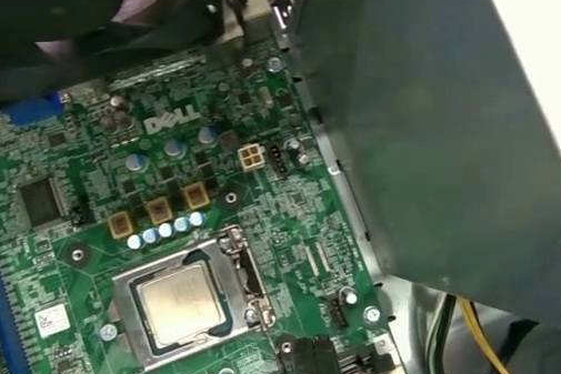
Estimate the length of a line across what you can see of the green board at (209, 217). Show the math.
True size ≈ 16.0 cm
Edges: (8, 295), (328, 172)
Size in pixels = √((328 - 8)² + (295 - 172)²) = 343 px
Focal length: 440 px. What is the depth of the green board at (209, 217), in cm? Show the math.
Distance from the camera = focal length · true size / size in pixels = 440 · 16.0 / 343 = 20.5 cm
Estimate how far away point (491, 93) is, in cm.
9.3
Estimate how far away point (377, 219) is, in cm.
20.4
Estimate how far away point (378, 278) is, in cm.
22.5
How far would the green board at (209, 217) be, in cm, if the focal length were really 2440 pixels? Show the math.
Distance from the camera = focal length · true size / size in pixels = 2440 · 16.0 / 343 = 113.8 cm
